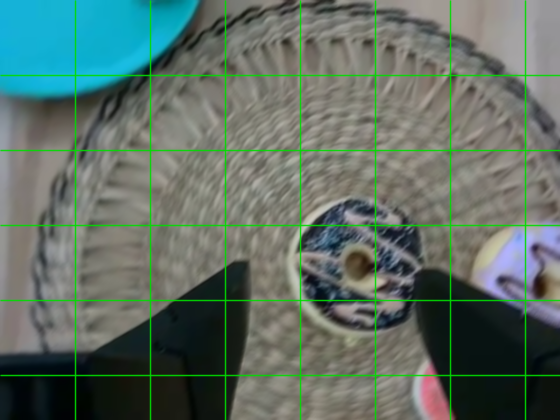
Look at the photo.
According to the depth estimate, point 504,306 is 7.5 centimeters from the camera.
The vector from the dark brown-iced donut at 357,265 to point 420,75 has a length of 14.6 centimeters.
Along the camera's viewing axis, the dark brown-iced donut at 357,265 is 21.8 centimeters out.
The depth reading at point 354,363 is 23.6 centimeters.
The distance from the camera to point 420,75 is 26.3 centimeters.
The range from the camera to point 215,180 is 24.9 centimeters.
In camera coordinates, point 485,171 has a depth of 25.4 centimeters.
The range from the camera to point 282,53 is 26.1 centimeters.
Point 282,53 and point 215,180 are 10.0 centimeters apart.
